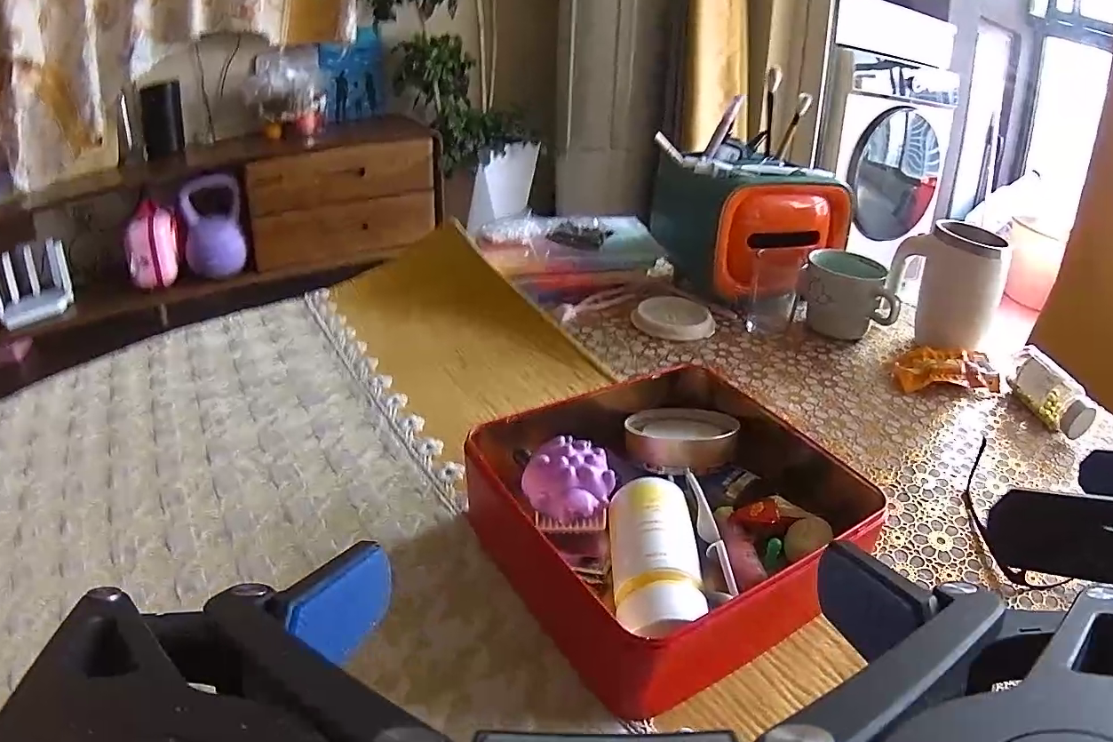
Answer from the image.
> how far is it the red tin located at <665, 649> to the round metal tin located at <681, 436>
Reply in plain English.
They're about 17.8 cm apart.
> Ignore everything else; how wide is the round metal tin located at <681, 436>? Reply in plain English.
Something like 7.0 cm.
> Say the depth of the round metal tin located at <681, 436>. Reply in plain English.
Depth: 42.0 cm.
